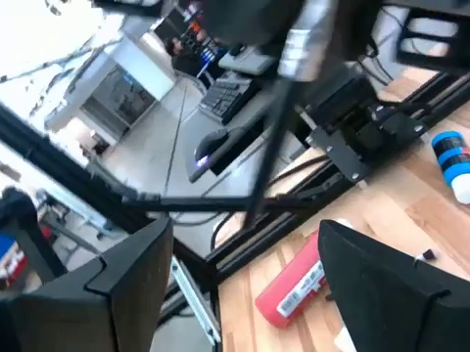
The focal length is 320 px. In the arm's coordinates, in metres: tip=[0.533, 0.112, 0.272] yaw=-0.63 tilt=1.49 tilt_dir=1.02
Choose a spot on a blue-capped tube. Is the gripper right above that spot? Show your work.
Blue-capped tube: at (457, 168)
Spot straight below the gripper: below the picture
Offset right in the picture: about 0.121 m
Offset up in the picture: about 0.231 m
Picture right, in the arm's axes = (cos(yaw), sin(yaw)) = (cos(-0.63), sin(-0.63)) = (0.808, -0.589)
Picture up, in the arm's axes = (-sin(yaw), cos(yaw)) = (0.589, 0.808)
Move = offset right * picture right + offset up * picture up = 0.121 * (0.808, -0.589) + 0.231 * (0.589, 0.808) = (0.234, 0.115) m
New position = tip + move = (0.533, 0.112) + (0.234, 0.115) = (0.767, 0.227) m
Distance to move = sqrt(0.234^2 + 0.115^2) = 0.261 m
Lined up (within 0.02 m)? 0.261 >= 0.02, so no
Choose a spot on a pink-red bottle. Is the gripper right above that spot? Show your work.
Pink-red bottle: at (293, 284)
Spot straight below the gripper: below the picture
Offset right in the picture: about -0.107 m
Offset up in the picture: about 0.206 m
Picture right, in the arm's axes = (cos(yaw), sin(yaw)) = (cos(-0.63), sin(-0.63)) = (0.808, -0.589)
Picture up, in the arm's axes = (-sin(yaw), cos(yaw)) = (0.589, 0.808)
Move = offset right * picture right + offset up * picture up = -0.107 * (0.808, -0.589) + 0.206 * (0.589, 0.808) = (0.035, 0.229) m
New position = tip + move = (0.533, 0.112) + (0.035, 0.229) = (0.568, 0.341) m
Distance to move = sqrt(0.035^2 + 0.229^2) = 0.232 m
Lined up (within 0.02 m)? 0.232 >= 0.02, so no
